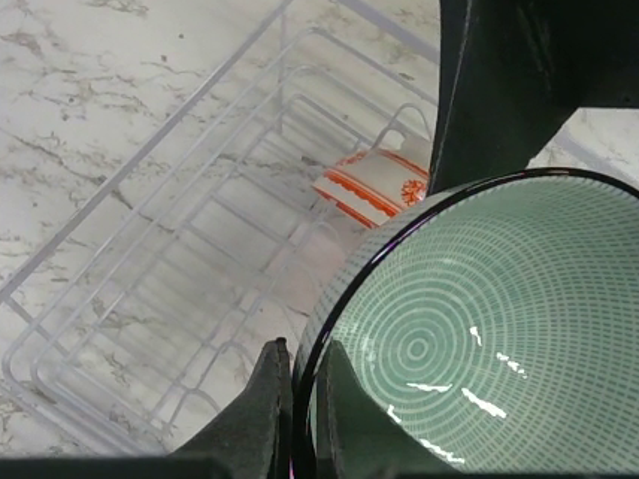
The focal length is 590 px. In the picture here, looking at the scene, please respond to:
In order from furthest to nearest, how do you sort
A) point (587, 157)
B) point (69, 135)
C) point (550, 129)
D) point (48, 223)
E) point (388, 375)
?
point (587, 157)
point (69, 135)
point (48, 223)
point (550, 129)
point (388, 375)

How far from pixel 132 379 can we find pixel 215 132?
19.8 cm

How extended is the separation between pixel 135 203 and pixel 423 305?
11.96 inches

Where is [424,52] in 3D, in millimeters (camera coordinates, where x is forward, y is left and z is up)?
(523, -92, 162)

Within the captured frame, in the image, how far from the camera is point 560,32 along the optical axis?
0.647 feet

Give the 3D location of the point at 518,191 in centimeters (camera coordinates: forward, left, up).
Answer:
(13.3, -4.5, 1.1)

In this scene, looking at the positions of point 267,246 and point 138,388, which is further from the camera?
point 267,246

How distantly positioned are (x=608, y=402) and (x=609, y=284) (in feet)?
0.112

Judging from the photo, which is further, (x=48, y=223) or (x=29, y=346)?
(x=48, y=223)

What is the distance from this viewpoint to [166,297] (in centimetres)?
39.5

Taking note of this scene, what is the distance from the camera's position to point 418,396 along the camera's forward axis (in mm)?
170

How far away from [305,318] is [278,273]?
0.124 feet

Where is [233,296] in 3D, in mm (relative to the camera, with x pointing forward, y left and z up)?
(405, 60, -40)

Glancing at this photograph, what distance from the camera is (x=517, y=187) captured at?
13.0 centimetres

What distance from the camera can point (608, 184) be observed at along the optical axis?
0.425 feet

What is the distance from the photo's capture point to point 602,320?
16.2 centimetres

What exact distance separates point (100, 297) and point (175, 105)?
16.4 cm

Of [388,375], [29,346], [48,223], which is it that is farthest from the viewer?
[48,223]

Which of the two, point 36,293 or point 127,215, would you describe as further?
point 127,215

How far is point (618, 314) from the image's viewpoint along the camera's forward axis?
0.159 metres

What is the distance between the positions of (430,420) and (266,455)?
0.346ft

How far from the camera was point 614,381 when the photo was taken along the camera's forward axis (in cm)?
16.2

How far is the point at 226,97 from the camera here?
473 mm
